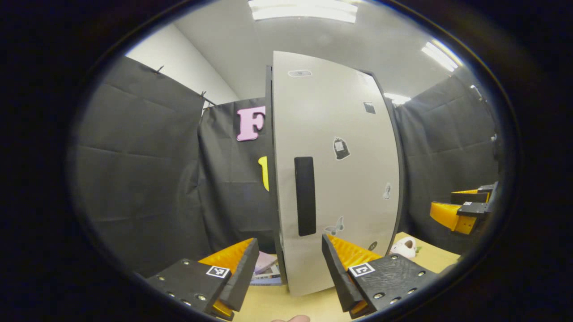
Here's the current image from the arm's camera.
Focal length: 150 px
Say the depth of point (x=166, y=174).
69.2 centimetres
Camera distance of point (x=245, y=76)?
212.0 centimetres
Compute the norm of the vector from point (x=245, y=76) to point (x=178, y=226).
271.2 centimetres
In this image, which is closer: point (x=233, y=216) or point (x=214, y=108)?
point (x=233, y=216)
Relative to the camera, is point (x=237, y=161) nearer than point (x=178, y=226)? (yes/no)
no
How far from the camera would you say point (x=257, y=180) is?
100.4 centimetres
